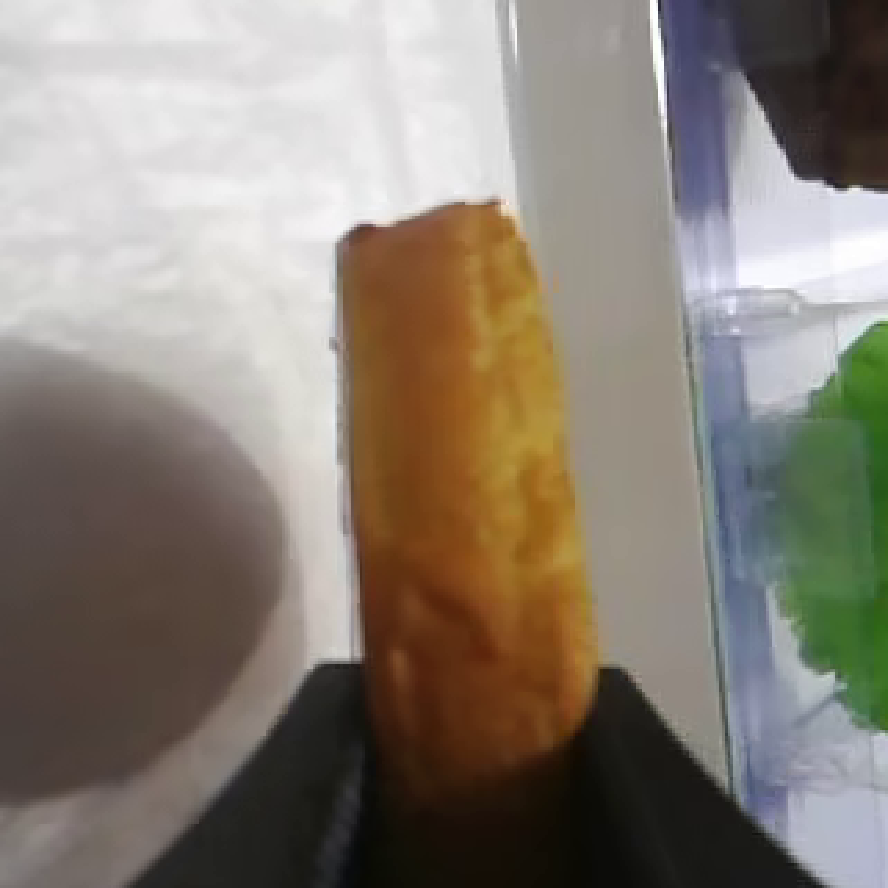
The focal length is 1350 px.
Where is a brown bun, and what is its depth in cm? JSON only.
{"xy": [468, 535], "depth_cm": 10.3}
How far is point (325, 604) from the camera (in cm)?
20.7
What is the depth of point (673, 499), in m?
0.247
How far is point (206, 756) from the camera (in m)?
0.191
